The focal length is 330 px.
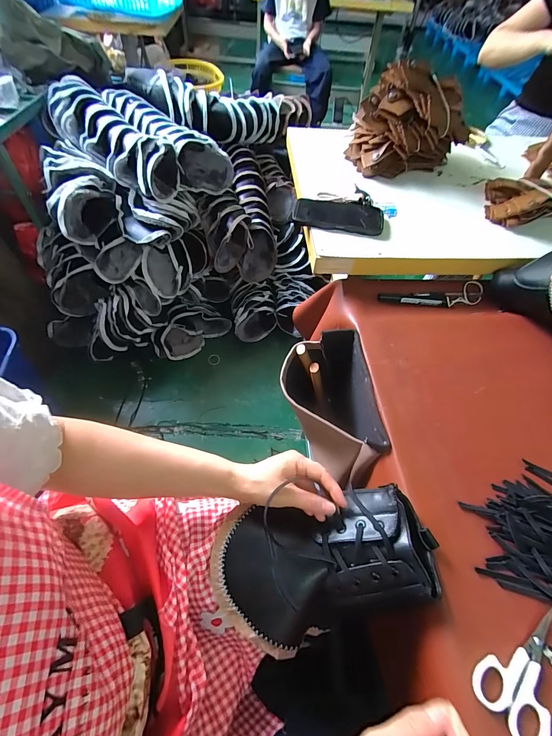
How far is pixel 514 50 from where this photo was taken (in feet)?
3.557

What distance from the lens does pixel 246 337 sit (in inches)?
54.98

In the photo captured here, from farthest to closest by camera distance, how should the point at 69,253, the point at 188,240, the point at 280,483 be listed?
the point at 188,240
the point at 69,253
the point at 280,483

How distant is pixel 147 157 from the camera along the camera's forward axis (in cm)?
98.4

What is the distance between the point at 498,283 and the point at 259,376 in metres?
0.871

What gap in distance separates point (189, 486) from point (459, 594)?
30.4 centimetres

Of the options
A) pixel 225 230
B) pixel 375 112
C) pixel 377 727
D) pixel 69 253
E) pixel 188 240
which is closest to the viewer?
pixel 377 727

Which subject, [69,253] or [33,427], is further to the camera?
[69,253]

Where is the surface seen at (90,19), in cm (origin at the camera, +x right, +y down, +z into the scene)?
(-78.4, -146.8, 140.4)

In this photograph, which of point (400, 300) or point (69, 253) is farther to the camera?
point (69, 253)

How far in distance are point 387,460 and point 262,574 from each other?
20.4 cm

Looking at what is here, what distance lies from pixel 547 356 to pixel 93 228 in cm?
137.7

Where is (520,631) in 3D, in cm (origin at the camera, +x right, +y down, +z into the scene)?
(23.8, 25.6, 32.3)

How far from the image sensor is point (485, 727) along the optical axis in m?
0.286

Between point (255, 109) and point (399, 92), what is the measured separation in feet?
3.443

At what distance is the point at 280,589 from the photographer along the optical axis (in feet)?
1.187

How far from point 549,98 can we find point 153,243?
1.395 metres

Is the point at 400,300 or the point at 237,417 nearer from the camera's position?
the point at 400,300

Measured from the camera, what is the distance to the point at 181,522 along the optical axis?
41.3cm

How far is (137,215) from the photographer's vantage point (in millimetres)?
1032

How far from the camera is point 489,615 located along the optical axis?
33.1 cm

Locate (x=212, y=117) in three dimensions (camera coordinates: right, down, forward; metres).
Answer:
(-0.263, -1.033, 1.370)

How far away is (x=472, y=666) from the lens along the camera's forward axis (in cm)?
30.8
